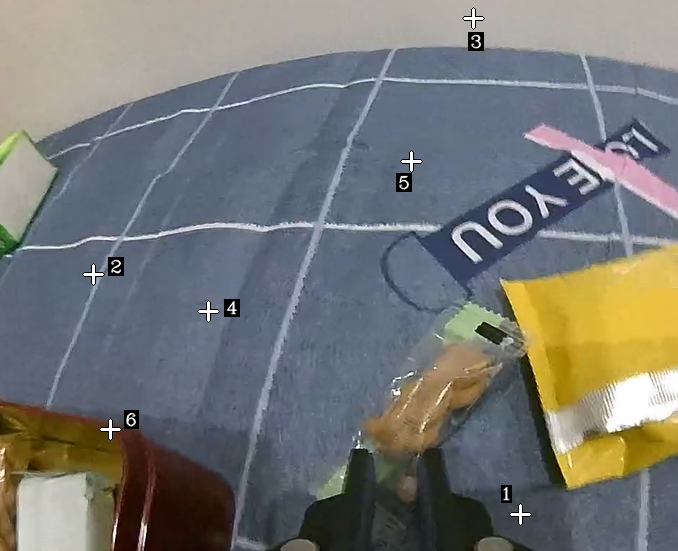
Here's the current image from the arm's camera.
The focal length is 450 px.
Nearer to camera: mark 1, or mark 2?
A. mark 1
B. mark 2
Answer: A
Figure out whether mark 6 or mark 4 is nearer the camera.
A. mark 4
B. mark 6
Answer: B
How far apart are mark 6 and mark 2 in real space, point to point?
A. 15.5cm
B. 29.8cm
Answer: A
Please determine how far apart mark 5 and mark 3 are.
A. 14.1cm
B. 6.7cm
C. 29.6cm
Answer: A
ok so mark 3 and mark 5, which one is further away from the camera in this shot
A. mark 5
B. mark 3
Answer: B
